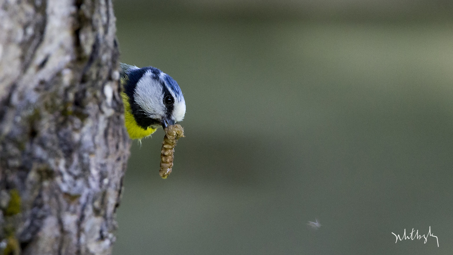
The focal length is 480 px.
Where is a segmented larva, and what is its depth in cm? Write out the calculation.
Position in the image: (169, 148)
Edges: (162, 177), (175, 124)
Apparent size = √((175 − 162)² + (177 − 124)²) = 55 px
True size ≈ 2.0 cm
Distance from the camera = focal length × true size ÷ apparent size = 480 × 2.0 ÷ 55 = 17.5 cm
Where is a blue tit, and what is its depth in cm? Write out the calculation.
Position in the image: (149, 100)
Edges: (134, 65), (164, 127)
Apparent size = √((164 − 134)² + (127 − 65)²) = 69 px
True size ≈ 3.0 cm
Distance from the camera = focal length × true size ÷ apparent size = 480 × 3.0 ÷ 69 = 20.9 cm
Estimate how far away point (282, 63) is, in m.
0.25
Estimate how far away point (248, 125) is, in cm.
24.9
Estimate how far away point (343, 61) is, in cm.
25.0
